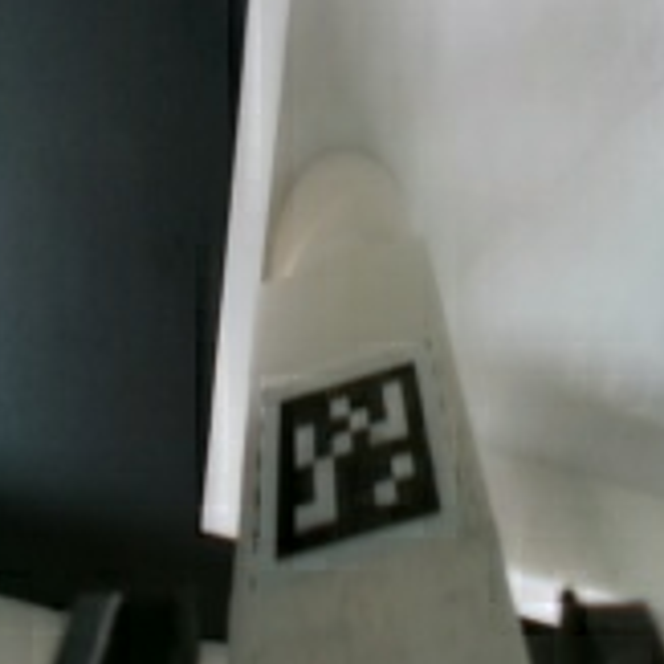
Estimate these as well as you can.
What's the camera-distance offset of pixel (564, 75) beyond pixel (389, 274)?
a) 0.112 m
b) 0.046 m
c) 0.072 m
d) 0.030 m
d
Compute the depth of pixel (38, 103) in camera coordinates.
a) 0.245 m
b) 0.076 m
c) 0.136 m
c
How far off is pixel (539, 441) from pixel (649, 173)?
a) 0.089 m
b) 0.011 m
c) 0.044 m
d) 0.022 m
c
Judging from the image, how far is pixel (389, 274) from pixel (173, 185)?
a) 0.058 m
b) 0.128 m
a
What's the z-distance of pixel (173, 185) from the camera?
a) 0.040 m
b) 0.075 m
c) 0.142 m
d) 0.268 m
c
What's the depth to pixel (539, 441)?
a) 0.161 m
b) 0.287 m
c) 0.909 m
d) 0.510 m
a
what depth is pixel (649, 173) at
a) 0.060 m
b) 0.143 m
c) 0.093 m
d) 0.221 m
b
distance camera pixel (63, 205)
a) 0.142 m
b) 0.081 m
a
